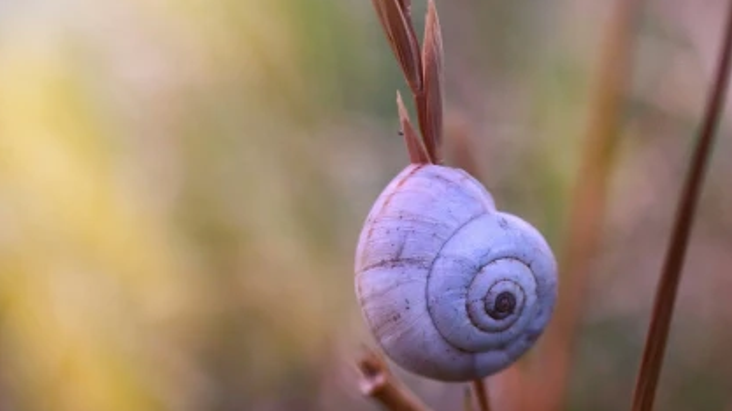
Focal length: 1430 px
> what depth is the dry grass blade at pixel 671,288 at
The dry grass blade at pixel 671,288 sits about 3.5 inches away.
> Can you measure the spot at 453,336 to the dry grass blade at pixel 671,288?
About 0.6 inches.
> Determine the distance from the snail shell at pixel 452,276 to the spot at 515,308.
About 0.2 inches.
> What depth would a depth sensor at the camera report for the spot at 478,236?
Around 3.6 inches.
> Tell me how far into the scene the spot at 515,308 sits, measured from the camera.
Looks like 3.5 inches.
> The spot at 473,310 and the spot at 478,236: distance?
Close to 0.2 inches.
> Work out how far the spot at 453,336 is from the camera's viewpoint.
Its depth is about 3.4 inches.
